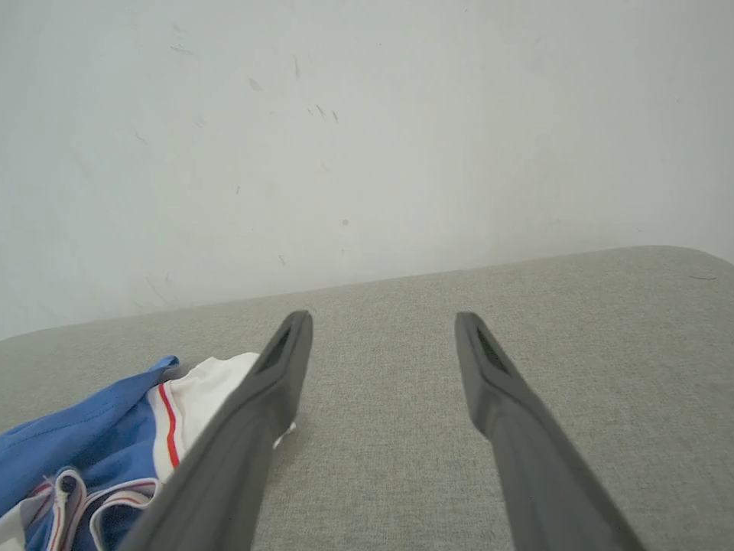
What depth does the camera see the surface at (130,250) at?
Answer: Close to 69.3 cm.
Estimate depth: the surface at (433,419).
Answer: About 25.4 cm from the camera.
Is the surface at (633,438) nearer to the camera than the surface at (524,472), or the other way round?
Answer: That would be the surface at (524,472).
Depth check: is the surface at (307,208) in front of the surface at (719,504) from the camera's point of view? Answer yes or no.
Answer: No.
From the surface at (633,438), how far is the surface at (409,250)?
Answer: Best guess: 43.7 cm.
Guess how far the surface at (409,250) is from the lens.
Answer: Approximately 61.8 cm.
